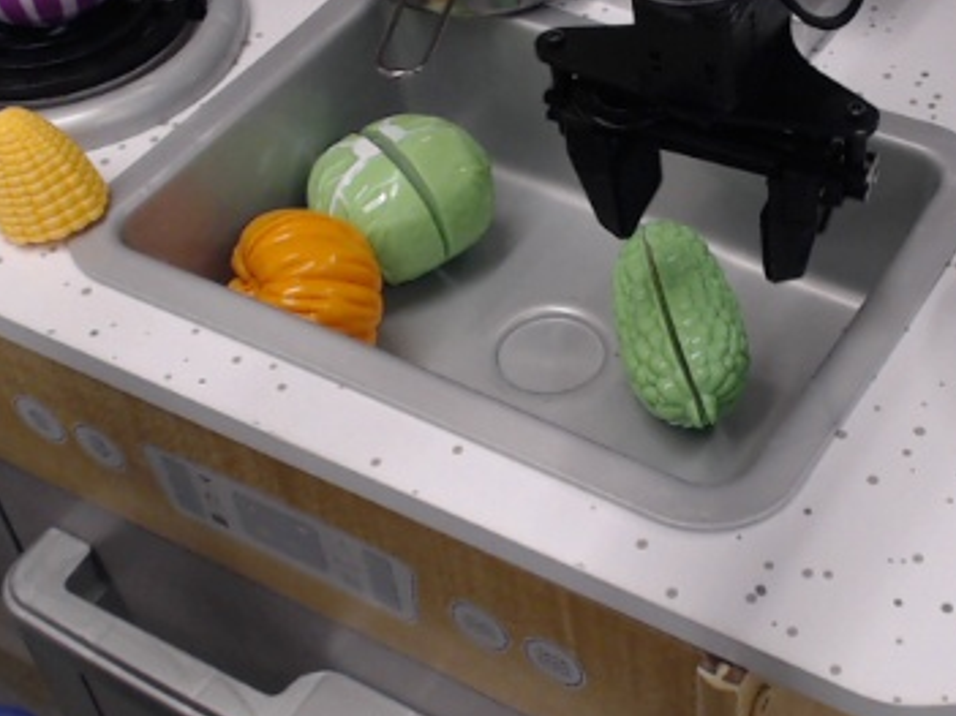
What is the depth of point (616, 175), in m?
0.496
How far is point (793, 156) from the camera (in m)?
0.462
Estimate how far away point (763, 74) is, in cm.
46.3
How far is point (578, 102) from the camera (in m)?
0.481
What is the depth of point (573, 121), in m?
0.479
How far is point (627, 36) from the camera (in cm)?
47.6
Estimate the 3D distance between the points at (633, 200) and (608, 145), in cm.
3.6
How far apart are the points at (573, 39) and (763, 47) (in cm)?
5.6
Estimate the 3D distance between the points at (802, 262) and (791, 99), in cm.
5.5
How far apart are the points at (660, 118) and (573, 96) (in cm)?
2.6
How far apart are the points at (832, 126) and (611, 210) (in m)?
0.086
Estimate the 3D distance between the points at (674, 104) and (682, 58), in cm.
1.7
